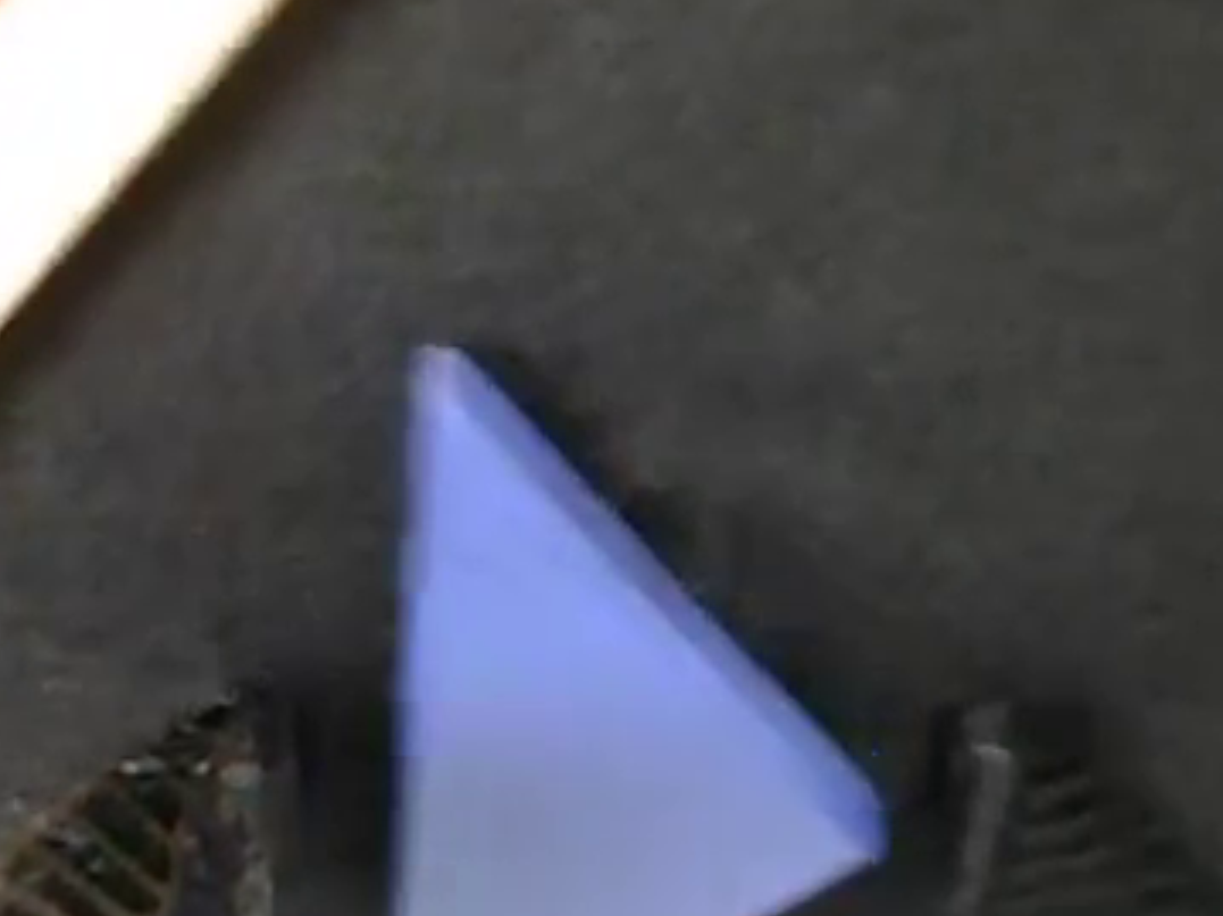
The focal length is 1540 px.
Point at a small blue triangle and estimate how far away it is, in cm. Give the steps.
Pixel: (621, 801)
Opposite edges: (402, 734), (841, 756)
Apparent size = √((841 - 402)² + (756 - 734)²) = 440 px
True size ≈ 3.1 cm
Depth = focal length × true size / apparent size = 1540 × 3.1 / 440 = 10.8 cm
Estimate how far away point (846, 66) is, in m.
0.089
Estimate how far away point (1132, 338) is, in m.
0.096
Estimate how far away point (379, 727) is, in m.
0.113
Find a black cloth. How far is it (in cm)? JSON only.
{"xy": [962, 148], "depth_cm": 9.1}
